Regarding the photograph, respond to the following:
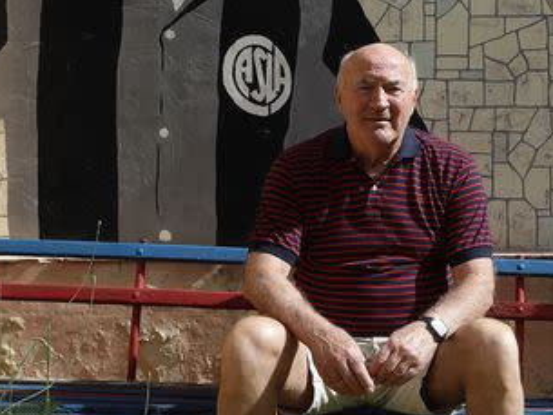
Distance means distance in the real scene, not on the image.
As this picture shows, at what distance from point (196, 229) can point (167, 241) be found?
121mm

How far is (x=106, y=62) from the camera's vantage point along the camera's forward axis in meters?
5.46

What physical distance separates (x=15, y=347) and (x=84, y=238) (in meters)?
0.46

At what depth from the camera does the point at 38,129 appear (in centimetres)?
550

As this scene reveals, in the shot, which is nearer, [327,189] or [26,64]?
[327,189]

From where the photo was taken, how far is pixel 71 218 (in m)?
5.50

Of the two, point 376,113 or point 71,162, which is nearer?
point 376,113

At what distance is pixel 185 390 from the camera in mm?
4888

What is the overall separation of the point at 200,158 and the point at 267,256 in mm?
1158

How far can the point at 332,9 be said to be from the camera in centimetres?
538

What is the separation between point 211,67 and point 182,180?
16.8 inches

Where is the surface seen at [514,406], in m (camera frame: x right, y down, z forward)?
(0.67, 0.56, 4.07)

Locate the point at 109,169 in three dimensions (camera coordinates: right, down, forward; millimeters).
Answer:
(-610, -142, 5464)

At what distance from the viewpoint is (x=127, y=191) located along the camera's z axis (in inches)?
215

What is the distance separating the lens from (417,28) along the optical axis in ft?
17.6

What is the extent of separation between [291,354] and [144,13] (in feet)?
5.80

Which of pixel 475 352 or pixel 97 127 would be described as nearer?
pixel 475 352

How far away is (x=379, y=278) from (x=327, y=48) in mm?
1300

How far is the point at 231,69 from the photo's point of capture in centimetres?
541

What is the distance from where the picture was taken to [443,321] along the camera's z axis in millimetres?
4150

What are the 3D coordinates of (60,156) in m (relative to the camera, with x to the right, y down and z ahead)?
(-0.79, -0.19, 5.49)
